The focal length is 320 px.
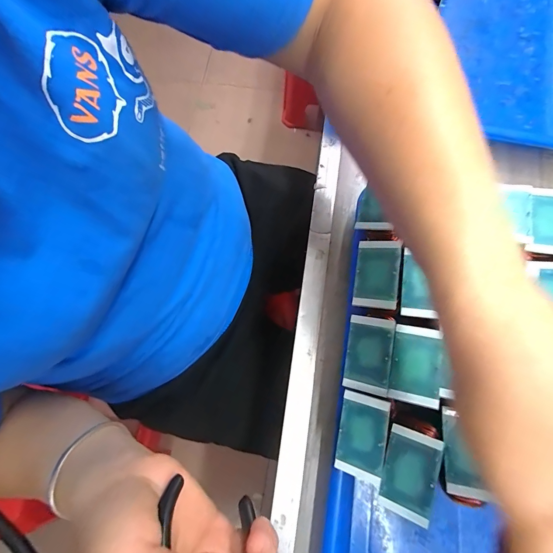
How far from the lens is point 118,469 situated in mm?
181

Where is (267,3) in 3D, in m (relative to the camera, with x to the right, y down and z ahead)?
(-0.004, -0.144, 0.168)

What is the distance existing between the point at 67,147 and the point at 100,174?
2.0 centimetres

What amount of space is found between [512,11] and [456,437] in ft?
1.547

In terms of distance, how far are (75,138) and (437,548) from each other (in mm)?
349

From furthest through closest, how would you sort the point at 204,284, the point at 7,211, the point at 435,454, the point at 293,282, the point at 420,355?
1. the point at 293,282
2. the point at 204,284
3. the point at 420,355
4. the point at 435,454
5. the point at 7,211

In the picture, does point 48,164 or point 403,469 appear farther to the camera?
point 403,469

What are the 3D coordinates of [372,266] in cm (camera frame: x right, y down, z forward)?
(7.1, -0.7, 23.4)

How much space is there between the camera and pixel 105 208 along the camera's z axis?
0.199 meters

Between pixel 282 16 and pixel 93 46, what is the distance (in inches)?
3.98

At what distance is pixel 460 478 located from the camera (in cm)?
19.2

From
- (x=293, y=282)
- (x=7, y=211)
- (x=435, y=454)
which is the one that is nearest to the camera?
(x=7, y=211)

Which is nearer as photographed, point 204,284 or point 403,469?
point 403,469

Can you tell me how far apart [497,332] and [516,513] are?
0.055m

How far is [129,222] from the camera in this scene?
0.215 m

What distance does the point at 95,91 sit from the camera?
0.546ft

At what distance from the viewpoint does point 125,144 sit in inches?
7.48

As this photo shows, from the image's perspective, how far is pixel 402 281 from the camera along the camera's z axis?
0.232 metres

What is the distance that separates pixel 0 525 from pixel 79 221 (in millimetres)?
148

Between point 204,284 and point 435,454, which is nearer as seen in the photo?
point 435,454

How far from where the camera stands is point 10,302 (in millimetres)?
179

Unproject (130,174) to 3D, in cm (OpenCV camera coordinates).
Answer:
(-9.1, -6.4, 19.9)

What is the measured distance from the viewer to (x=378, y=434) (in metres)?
0.200
